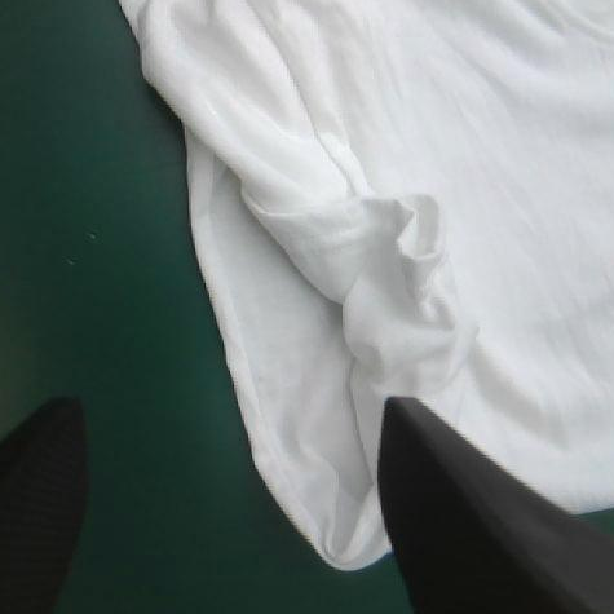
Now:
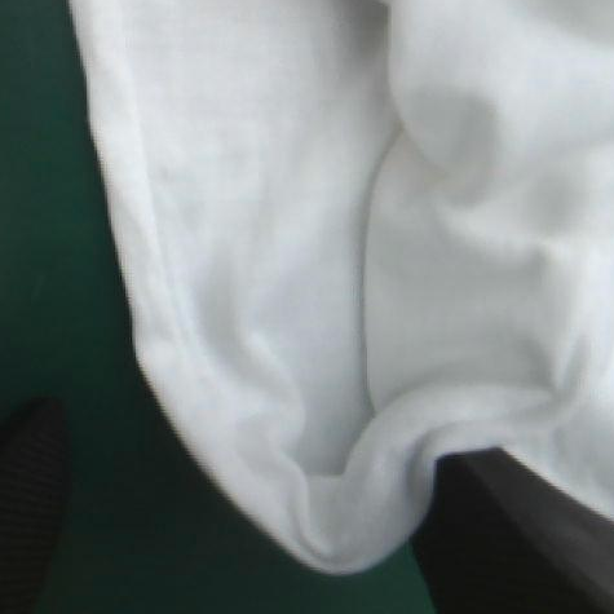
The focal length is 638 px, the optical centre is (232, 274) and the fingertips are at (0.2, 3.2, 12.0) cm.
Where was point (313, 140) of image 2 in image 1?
[321, 359]
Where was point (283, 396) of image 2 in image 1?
[326, 475]
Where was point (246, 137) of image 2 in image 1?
[293, 359]
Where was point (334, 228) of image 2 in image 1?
[337, 396]
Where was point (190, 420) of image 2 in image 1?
[280, 490]
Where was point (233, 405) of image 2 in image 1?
[301, 481]
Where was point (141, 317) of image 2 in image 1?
[254, 444]
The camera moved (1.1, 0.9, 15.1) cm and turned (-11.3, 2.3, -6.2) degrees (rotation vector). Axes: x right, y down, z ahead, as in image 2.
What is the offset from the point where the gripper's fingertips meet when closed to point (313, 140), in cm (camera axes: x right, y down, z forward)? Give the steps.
Match in image 1: (321, 359)
Lens distortion: small
Without the rotation = (321, 359) rotated by (11.3, -2.3, 6.2) degrees = (292, 240)
Parallax in y = 240 − 140 = 100 px
Pixels from centre = 240 − 274 = -34 px
Depth = (focal length × move down − pixels from centre × move ahead) / parallax = (638 × 0.9 − (-34) × 15.1) / 100 = (574.2 − (-513.4)) / 100 = 1087.6 / 100 = 10.9 cm
Right of the camera = (x − centre x) × depth / focal length = (313 − 232) × 10.9 / 638 = 1.4 cm
Down from the camera = (y − centre y) × depth / focal length = (140 − 274) × 10.9 / 638 = -2.3 cm
From the fingertips = (right, down, depth) − fingertips = (1.4, -2.3, 10.9) − (0.2, 3.2, 12.0) = (1.2, -5.5, -1.1) cm
Would the fingertips close on that exact spot? no
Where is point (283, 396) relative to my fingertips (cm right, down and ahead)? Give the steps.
Match in image 1: (326, 475)
Lens distortion: too large to triangulate
Depth by eye ≈ 12.6 cm
Right of the camera = (x − centre x) × depth / focal length = (283 − 232) × 12.6 / 638 = 1.0 cm
Down from the camera = (y − centre y) × depth / focal length = (396 − 274) × 12.6 / 638 = 2.4 cm
From the fingertips = (right, down, depth) − fingertips = (1.0, 2.4, 12.6) − (0.2, 3.2, 12.0) = (0.8, -0.8, 0.6) cm
Would the fingertips close on that exact spot? maybe
